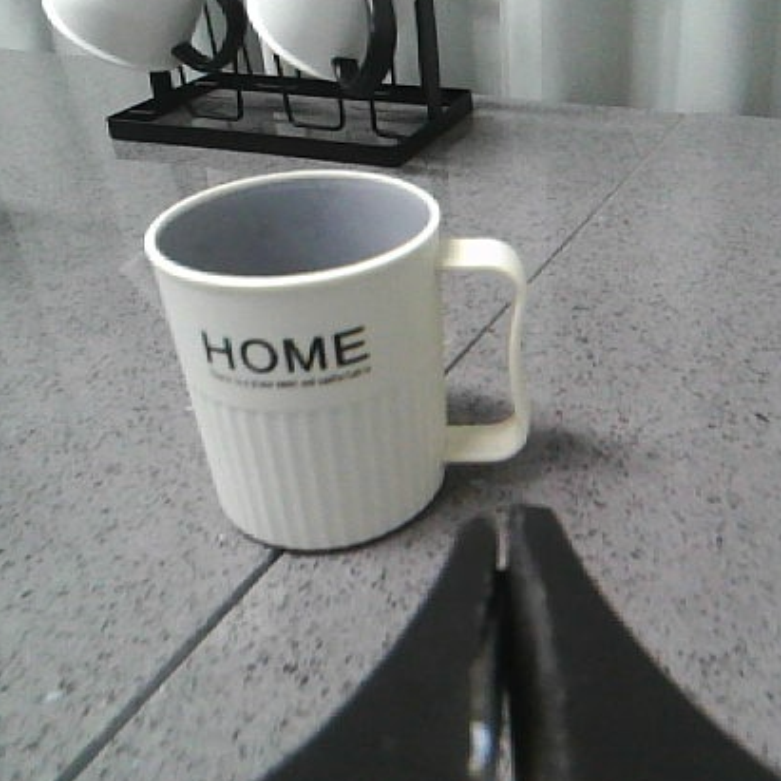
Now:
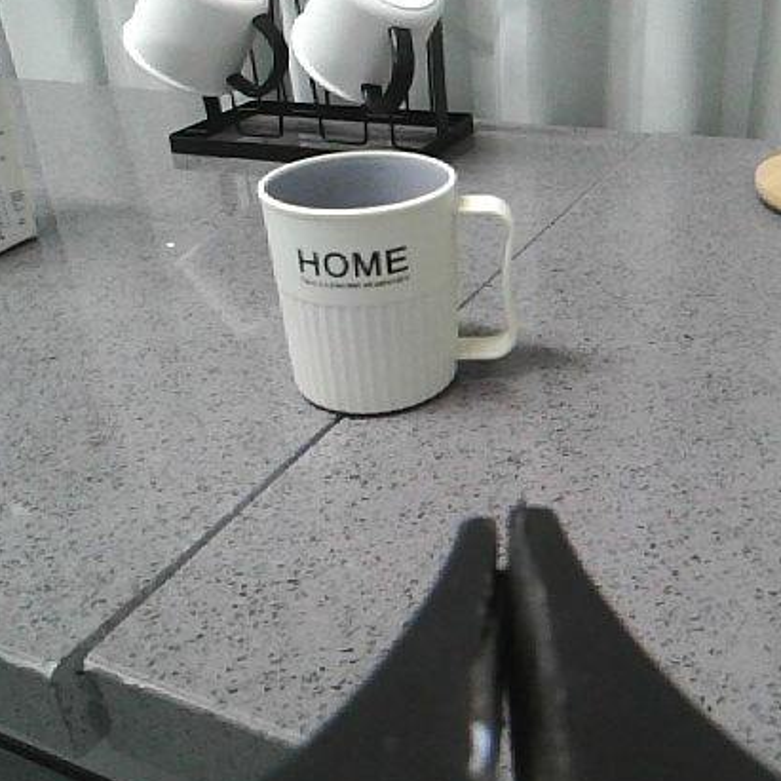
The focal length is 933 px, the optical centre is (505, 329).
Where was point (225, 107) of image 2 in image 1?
[175, 82]
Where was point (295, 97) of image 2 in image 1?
[260, 68]
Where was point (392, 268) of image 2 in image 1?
[344, 359]
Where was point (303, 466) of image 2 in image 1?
[216, 646]
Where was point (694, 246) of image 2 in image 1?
[754, 271]
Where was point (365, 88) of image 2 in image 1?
[337, 63]
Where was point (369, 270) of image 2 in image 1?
[309, 363]
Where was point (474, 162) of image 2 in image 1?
[472, 153]
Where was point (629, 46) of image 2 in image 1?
[661, 7]
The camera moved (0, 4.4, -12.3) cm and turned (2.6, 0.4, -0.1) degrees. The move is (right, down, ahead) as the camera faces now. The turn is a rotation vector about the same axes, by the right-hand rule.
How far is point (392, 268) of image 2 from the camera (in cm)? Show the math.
Match in image 1: (344, 359)
Lens distortion: small
Without the rotation = (344, 359) rotated by (-2.6, -0.4, 0.1) degrees = (337, 401)
Parallax in y = 401 − 268 = 133 px
Pixels from centre = 401 − 329 = 72 px
Depth = (focal length × move down − pixels from centre × move ahead) ÷ parallax = (933 × 4.4 − 72 × (-12.3)) ÷ 133 = (4105.2 − (-885.6)) ÷ 133 = 4990.8 ÷ 133 = 37.5 cm
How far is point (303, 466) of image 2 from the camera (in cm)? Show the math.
Match in image 1: (216, 646)
Lens distortion: small
Without the rotation = (216, 646) rotated by (-2.6, -0.4, 0.1) degrees = (203, 694)
Parallax in y = 694 − 466 = 228 px
Pixels from centre = 694 − 329 = 365 px
Depth = (focal length × move down − pixels from centre × move ahead) ÷ parallax = (933 × 4.4 − 365 × (-12.3)) ÷ 228 = (4105.2 − (-4489.5)) ÷ 228 = 8594.7 ÷ 228 = 37.7 cm
